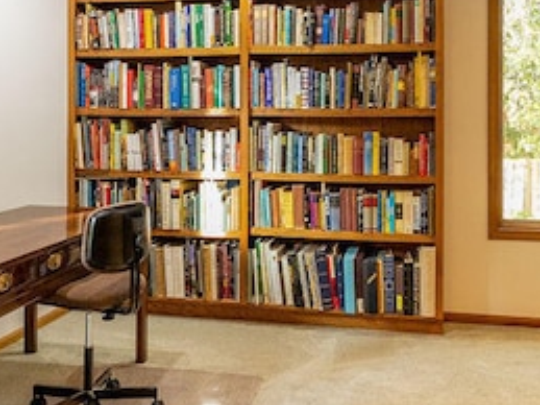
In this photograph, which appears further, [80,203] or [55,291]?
[80,203]

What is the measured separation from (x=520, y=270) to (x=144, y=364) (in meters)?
2.22

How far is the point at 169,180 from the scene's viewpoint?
400cm

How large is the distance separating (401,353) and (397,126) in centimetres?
135

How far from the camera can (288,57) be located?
392cm

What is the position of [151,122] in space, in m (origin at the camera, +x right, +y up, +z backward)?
(-0.77, 0.53, -4.12)

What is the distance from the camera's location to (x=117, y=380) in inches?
116

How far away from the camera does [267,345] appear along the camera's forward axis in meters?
3.52

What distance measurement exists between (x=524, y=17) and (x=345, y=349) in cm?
220

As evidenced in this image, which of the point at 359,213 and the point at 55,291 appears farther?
the point at 359,213

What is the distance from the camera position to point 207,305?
3983 mm

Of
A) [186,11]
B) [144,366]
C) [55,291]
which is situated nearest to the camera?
[55,291]

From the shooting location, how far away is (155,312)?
13.4ft

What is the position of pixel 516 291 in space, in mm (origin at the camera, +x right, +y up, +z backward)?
(1480, -522, -3807)

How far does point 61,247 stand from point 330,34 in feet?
6.62

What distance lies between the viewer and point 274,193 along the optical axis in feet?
12.6

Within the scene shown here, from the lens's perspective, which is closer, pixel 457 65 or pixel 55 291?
pixel 55 291

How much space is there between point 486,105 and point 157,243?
2226 millimetres

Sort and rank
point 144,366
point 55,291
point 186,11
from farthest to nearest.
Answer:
point 186,11 → point 144,366 → point 55,291

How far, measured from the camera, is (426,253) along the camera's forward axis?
3.61 meters

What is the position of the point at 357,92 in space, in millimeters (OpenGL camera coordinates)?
(521, 653, -3679)

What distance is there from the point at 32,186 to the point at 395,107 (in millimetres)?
2156

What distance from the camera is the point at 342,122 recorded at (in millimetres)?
3910
